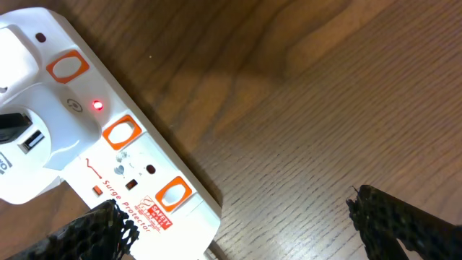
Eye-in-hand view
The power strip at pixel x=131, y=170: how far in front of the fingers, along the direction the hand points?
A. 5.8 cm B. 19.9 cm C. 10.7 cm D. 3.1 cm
A.

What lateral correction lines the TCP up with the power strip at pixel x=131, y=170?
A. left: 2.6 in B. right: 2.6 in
A.

